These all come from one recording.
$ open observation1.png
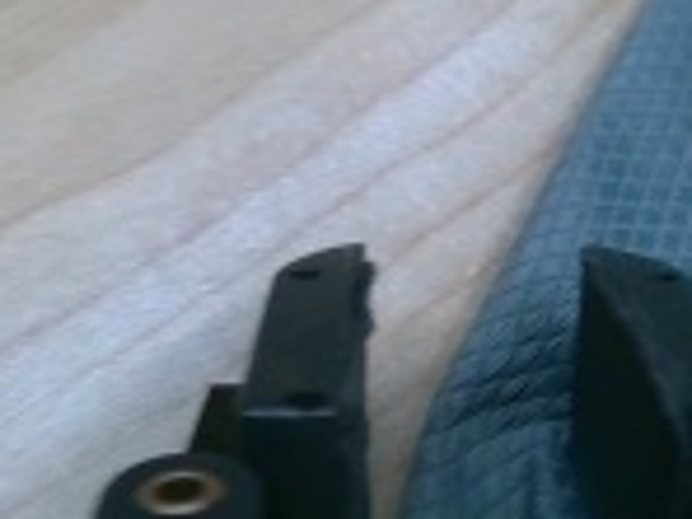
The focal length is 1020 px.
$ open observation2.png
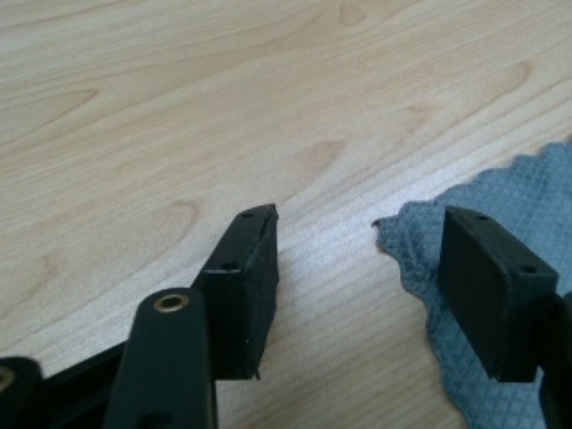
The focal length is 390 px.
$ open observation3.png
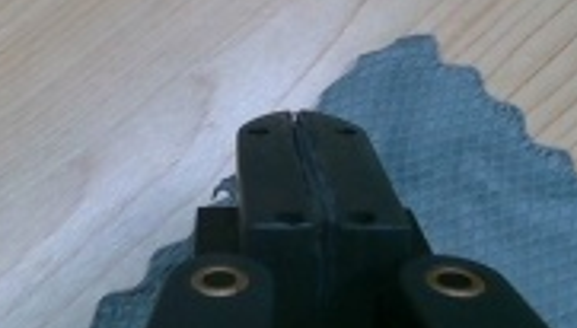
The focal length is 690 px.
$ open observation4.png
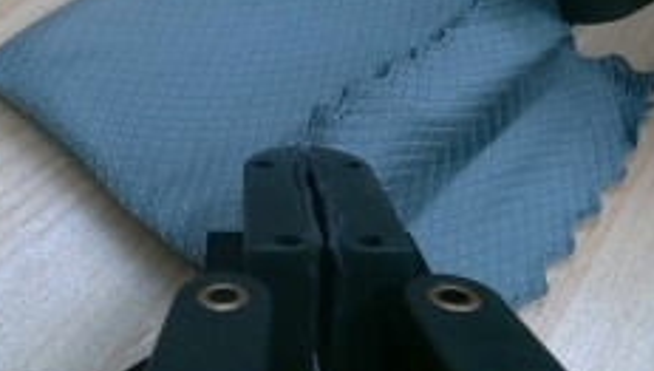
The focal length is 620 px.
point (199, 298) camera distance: 7.0 centimetres
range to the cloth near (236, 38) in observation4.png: 15.0 centimetres
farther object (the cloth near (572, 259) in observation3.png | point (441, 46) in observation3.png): point (441, 46) in observation3.png
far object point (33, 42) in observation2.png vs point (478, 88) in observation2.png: point (33, 42) in observation2.png
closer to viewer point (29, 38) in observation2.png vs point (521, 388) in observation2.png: point (521, 388) in observation2.png
